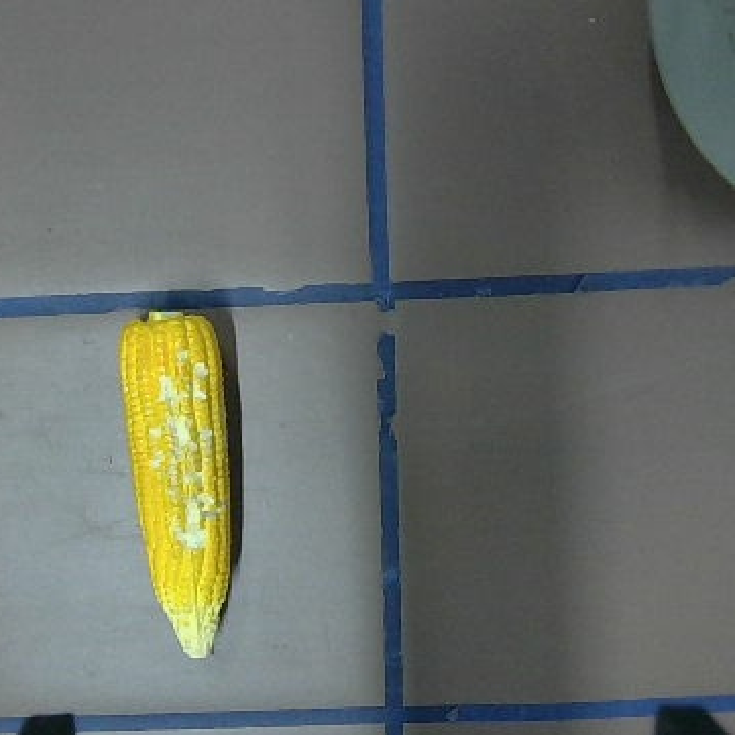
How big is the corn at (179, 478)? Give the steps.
True size ≈ 18.1 cm
Endpoints: (167, 311), (192, 656)
Apparent size = √((192 − 167)² + (656 − 311)²) = 346 px
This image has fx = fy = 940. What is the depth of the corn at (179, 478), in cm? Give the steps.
Depth = focal length × true size ÷ apparent size = 940 × 18.1 ÷ 346 = 49.2 cm
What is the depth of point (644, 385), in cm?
49.6
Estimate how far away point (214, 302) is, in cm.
49.5
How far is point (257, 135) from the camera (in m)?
0.481
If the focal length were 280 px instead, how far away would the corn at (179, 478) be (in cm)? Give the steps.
Depth = focal length × true size ÷ apparent size = 280 × 18.1 ÷ 346 = 14.6 cm
